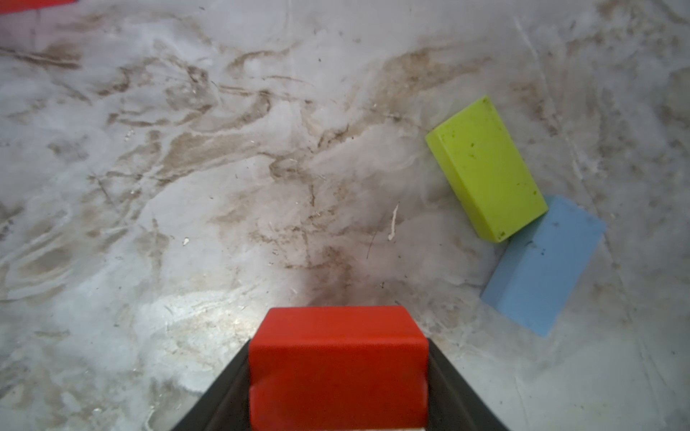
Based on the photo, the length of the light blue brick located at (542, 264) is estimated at 6.0 cm.
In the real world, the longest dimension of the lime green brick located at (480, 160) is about 6.0 cm.
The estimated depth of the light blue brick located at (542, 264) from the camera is 11.7 cm.
